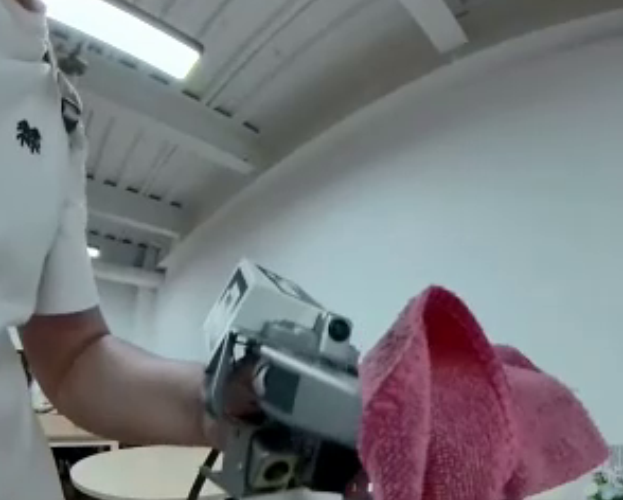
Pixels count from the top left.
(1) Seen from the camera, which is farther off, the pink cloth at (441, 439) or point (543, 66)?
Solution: Point (543, 66).
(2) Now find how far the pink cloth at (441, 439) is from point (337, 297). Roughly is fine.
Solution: 5 ft.
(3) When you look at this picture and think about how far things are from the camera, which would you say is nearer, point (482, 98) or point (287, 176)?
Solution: Point (482, 98).
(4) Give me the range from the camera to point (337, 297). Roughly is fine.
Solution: 5 ft.
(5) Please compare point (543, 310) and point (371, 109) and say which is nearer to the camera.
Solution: Point (543, 310).
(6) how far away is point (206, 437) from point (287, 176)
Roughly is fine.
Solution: 7 ft.
